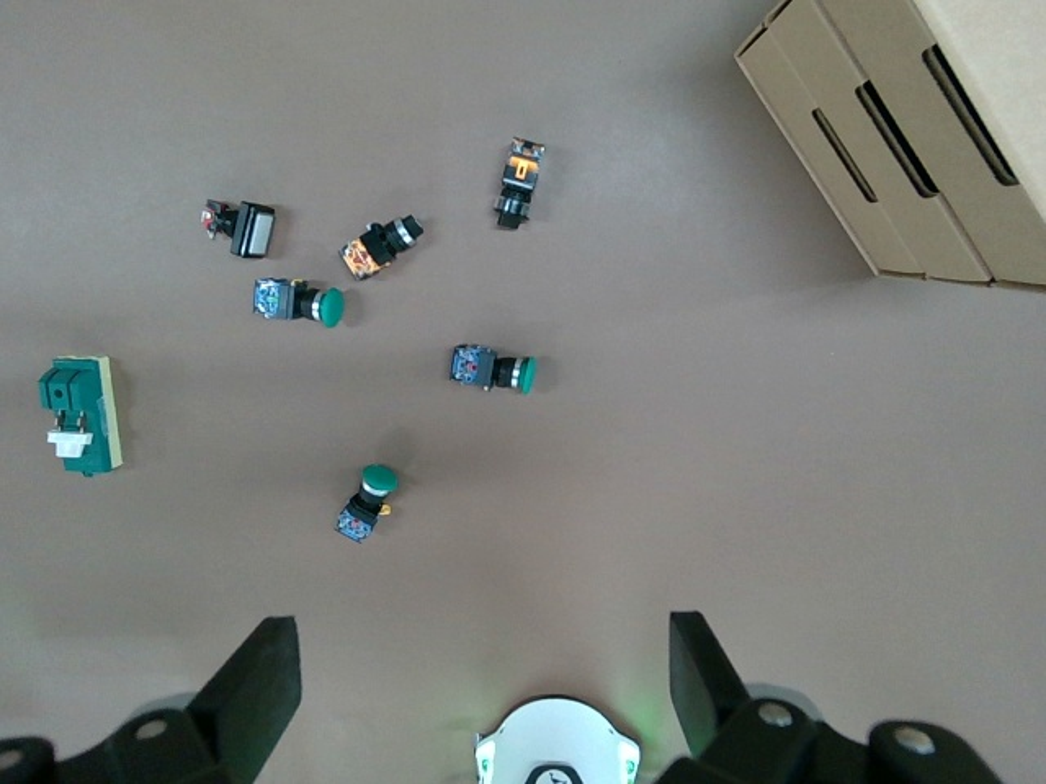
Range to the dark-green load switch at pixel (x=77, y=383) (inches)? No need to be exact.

24 in

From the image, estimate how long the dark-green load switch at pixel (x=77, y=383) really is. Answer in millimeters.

124 mm

